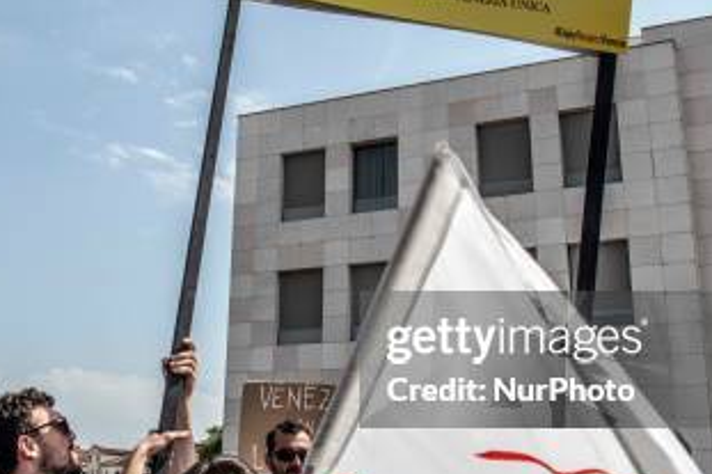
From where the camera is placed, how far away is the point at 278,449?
470 cm

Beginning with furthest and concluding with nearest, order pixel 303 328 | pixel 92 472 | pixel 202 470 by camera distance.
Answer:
pixel 303 328 > pixel 92 472 > pixel 202 470

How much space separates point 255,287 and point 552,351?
22648 mm

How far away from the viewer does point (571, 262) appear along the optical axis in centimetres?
2167

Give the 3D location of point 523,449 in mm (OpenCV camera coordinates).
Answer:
(443, 576, 2388)

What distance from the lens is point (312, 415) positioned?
12.2m

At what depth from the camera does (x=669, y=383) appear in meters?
19.8

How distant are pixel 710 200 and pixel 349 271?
9.14 meters

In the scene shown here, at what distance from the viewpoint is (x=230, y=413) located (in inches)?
945

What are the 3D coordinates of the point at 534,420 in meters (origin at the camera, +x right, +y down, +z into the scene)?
(0.47, 0.50, 2.39)

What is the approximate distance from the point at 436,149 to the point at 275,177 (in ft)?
77.6

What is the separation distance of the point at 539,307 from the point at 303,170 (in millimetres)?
23592

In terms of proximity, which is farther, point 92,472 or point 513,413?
point 92,472

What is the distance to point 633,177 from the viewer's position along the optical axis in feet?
71.9

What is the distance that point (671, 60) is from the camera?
22.2m

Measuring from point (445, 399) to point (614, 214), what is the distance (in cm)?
2032

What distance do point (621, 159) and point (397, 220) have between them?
590 centimetres

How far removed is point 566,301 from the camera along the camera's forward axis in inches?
86.8

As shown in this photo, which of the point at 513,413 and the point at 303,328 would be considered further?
the point at 303,328

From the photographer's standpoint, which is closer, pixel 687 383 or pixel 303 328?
pixel 687 383

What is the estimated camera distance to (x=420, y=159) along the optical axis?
23.8 metres

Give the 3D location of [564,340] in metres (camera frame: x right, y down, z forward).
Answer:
(0.52, 0.26, 2.24)

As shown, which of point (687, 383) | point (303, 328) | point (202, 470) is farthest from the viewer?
point (303, 328)
